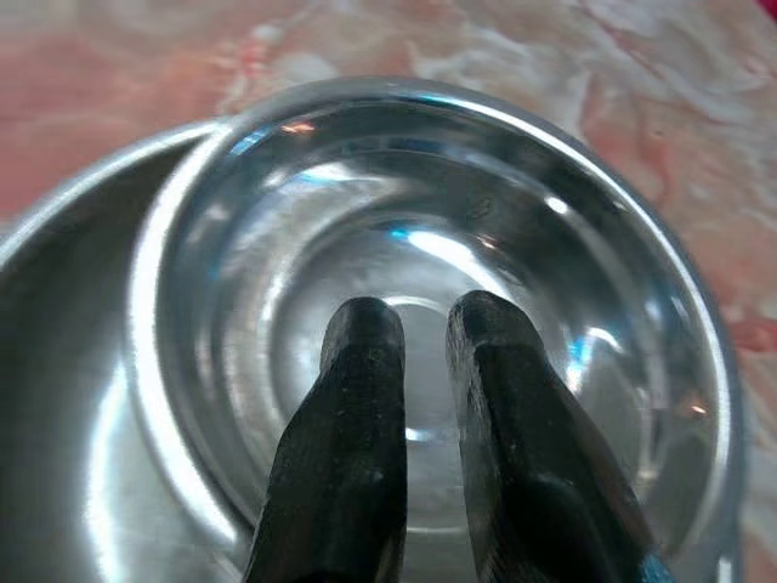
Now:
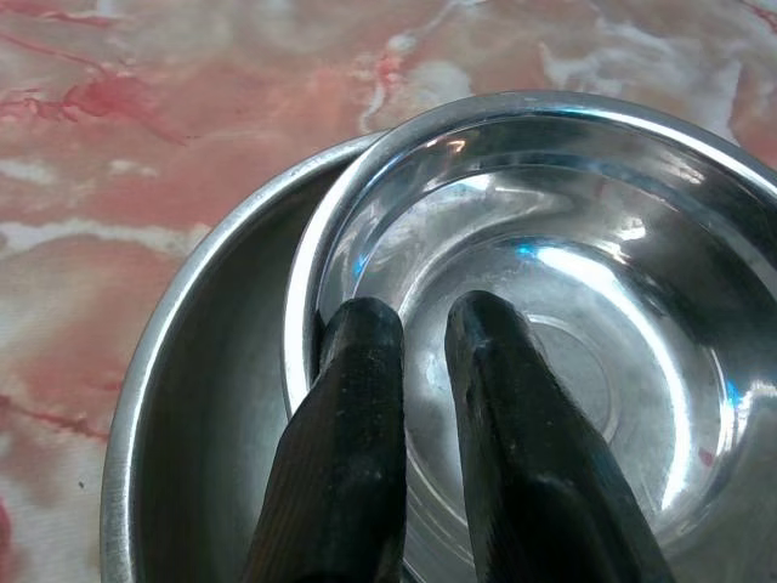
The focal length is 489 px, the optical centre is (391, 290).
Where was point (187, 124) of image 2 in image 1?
[15, 104]
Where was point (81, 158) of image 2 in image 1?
out of view
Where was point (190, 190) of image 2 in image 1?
[15, 175]
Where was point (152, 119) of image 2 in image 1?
out of view
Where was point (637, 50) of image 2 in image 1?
[500, 53]
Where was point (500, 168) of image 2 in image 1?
[349, 154]
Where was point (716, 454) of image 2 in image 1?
hidden
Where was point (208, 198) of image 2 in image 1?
[37, 185]
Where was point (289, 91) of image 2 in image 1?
[140, 75]
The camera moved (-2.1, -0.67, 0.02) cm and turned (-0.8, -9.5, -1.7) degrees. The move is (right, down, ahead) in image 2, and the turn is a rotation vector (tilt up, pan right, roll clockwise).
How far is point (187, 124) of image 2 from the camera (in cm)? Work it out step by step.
In image 1: (15, 104)
Lens distortion: small
Without the rotation = (15, 104) rotated by (0.8, 9.5, 1.7) degrees = (134, 107)
Parallax in x = 134 − 187 = -53 px
Pixels from centre = 134 − 391 = -257 px
Depth = (focal length × move right − pixels from centre × move ahead) / parallax = (489 × (-2.1) − (-257) × 0.02) / (-53) = (-1026.9 − (-5.14)) / (-53) = -1021.76 / (-53) = 19.3 cm
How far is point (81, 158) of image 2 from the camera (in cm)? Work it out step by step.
In image 1: out of view, so can't triangulate
Estimated depth ≈ 17.6 cm
